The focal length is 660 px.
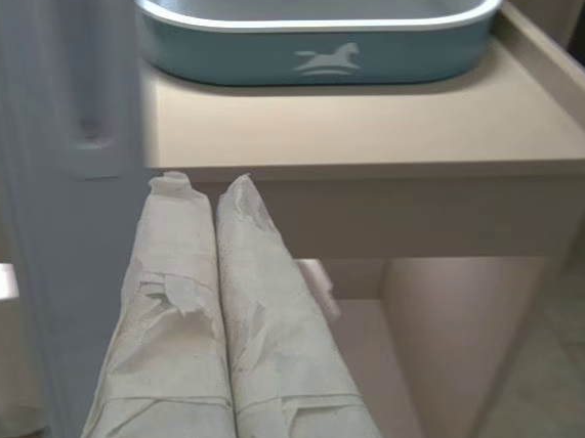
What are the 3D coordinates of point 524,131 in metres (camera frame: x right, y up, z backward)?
(0.183, 0.070, -0.596)

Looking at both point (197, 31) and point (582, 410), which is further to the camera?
point (582, 410)

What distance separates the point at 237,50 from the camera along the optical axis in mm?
606

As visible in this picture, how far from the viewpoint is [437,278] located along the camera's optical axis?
0.90 metres

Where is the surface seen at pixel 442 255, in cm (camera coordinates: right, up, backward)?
(12.6, -3.3, -61.8)

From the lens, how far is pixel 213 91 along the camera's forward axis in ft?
2.02

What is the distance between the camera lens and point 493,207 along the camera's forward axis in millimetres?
590

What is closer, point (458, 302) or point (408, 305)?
point (458, 302)

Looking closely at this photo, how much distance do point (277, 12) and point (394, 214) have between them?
12.84 inches

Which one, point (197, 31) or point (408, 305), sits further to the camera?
point (408, 305)

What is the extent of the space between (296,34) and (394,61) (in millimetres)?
94

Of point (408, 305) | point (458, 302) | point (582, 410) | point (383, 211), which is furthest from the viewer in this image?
point (582, 410)

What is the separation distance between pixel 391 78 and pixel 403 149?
112 mm

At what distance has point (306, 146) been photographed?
550 mm

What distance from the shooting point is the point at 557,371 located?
62.02 inches

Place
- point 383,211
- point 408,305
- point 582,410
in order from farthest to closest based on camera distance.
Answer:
point 582,410 → point 408,305 → point 383,211

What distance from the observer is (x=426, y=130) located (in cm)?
58.6

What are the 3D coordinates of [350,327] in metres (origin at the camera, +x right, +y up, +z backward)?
(0.087, -0.173, -1.088)

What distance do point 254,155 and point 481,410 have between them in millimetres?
436

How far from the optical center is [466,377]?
31.98 inches

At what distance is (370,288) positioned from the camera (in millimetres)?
1144

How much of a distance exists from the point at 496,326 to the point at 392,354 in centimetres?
32.9

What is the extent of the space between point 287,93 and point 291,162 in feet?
0.38
